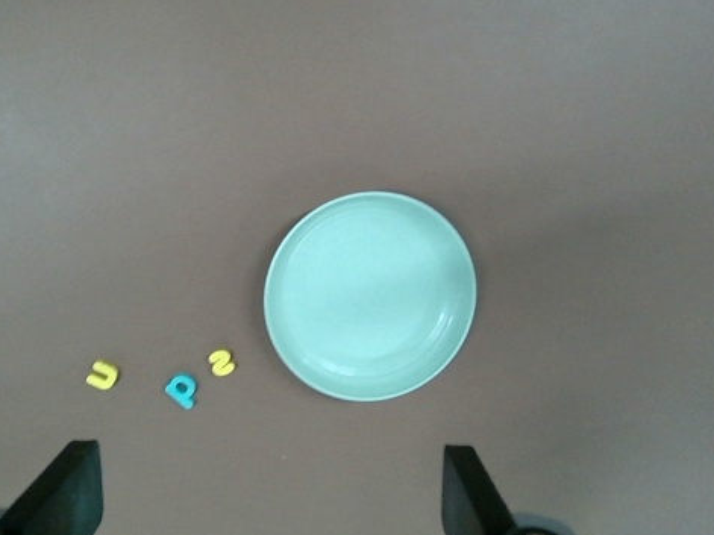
the point at [579, 234] camera depth (centimetres):
59.2
distance camera to the point at [219, 159] (centimetres):
52.0
depth reading for the point at [65, 162] (centimetres):
49.8
closer: the point at [490, 520] or the point at [631, 220]:
point at [490, 520]
